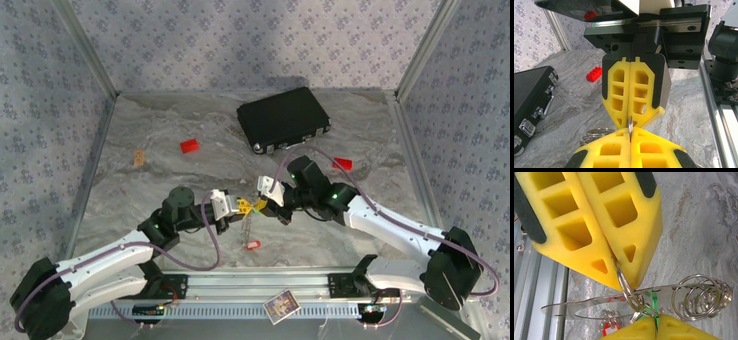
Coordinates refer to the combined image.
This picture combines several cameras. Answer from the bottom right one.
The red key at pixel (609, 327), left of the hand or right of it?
Left
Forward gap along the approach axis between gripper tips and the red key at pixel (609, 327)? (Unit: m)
0.113 metres
